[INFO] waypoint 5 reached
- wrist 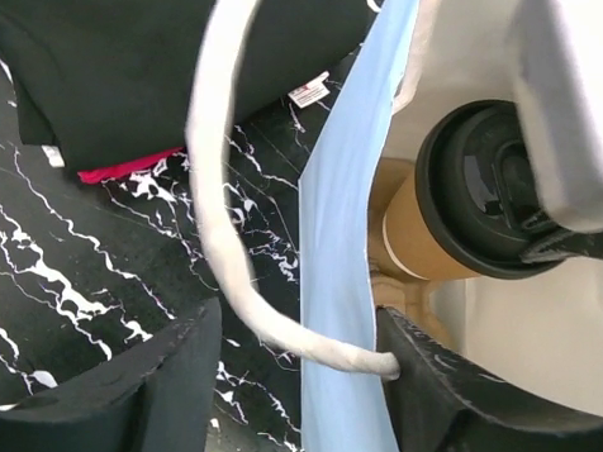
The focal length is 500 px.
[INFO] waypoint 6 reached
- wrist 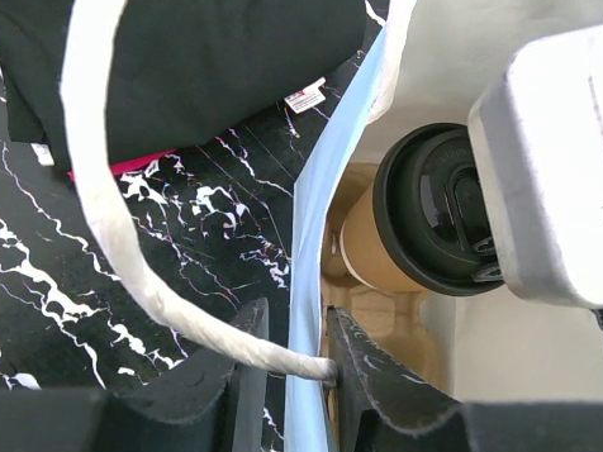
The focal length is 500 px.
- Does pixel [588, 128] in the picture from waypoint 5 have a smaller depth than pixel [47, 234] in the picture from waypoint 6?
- yes
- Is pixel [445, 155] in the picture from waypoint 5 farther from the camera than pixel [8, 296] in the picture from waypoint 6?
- no
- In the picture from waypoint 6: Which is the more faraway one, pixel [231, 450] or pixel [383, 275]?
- pixel [383, 275]
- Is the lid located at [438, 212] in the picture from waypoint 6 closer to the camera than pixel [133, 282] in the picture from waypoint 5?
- yes
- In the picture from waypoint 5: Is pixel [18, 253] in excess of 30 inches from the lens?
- no
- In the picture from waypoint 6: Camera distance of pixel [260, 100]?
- 14.5 inches
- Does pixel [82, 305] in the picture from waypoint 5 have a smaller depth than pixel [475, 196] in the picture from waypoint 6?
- no
